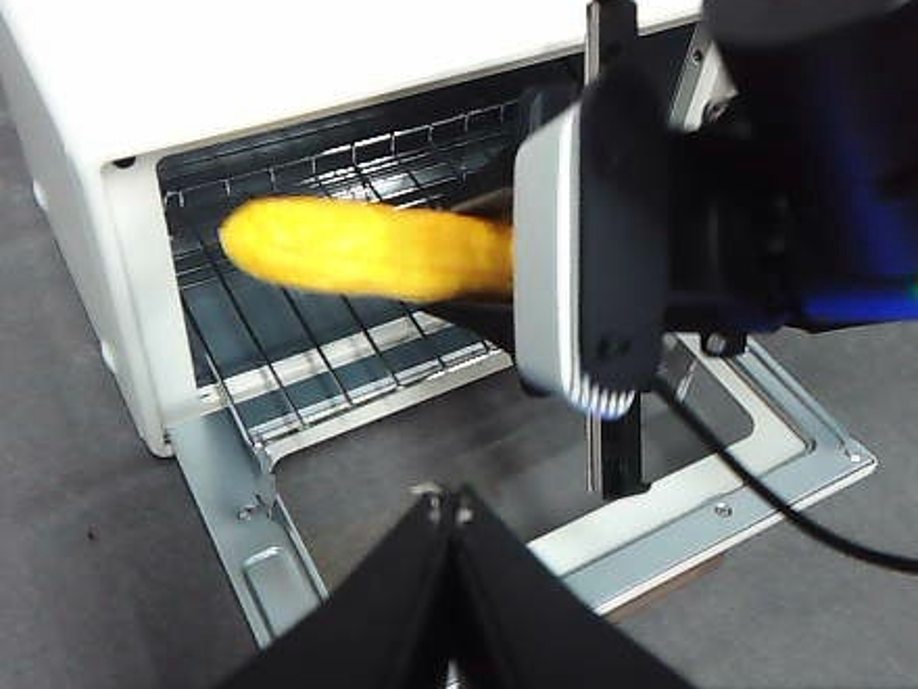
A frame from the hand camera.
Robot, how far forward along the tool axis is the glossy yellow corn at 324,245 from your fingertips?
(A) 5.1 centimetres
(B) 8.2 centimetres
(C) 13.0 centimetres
C
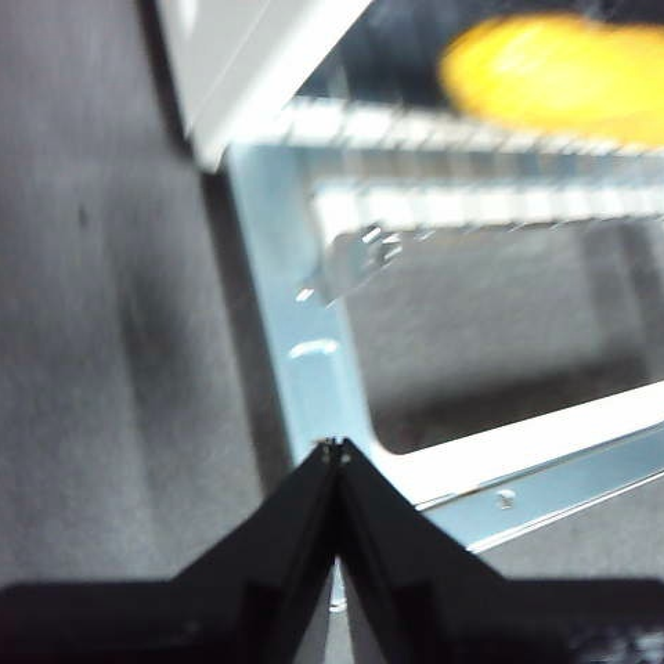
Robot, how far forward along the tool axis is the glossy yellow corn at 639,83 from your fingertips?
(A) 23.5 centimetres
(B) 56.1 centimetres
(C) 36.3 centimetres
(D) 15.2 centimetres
D
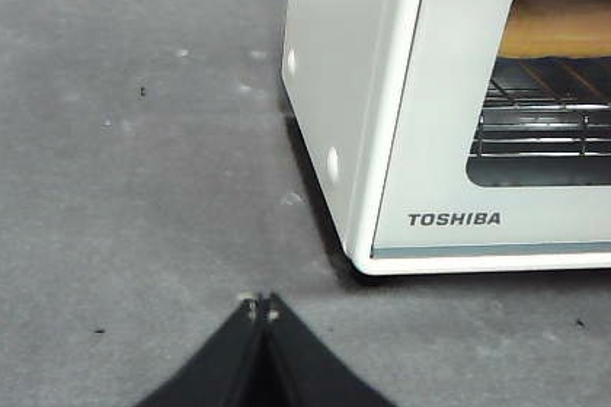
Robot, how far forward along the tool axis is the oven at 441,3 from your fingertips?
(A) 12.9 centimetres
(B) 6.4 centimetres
A
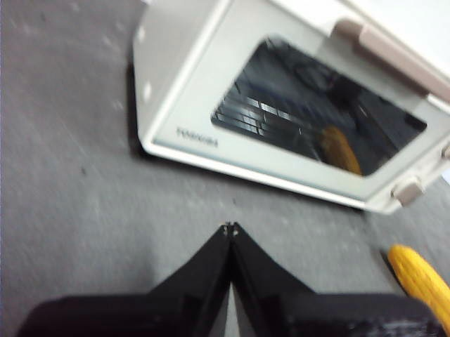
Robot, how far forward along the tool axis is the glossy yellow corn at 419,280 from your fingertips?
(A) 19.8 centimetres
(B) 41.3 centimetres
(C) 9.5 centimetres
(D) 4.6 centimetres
A
